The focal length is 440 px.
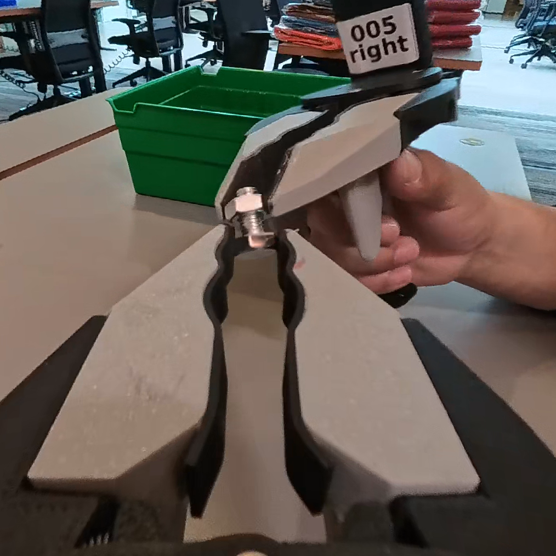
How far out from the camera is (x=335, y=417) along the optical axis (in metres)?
0.07

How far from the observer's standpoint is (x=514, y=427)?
0.07 m

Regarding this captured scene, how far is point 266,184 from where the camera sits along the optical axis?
163mm

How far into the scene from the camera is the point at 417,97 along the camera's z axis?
0.18 m

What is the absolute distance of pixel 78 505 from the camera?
0.06 meters

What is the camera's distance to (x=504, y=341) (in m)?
0.32

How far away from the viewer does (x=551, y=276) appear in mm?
303

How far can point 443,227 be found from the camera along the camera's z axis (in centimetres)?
25.6

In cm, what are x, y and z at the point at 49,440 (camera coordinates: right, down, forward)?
(-3.6, 2.5, 6.8)

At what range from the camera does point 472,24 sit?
1736mm
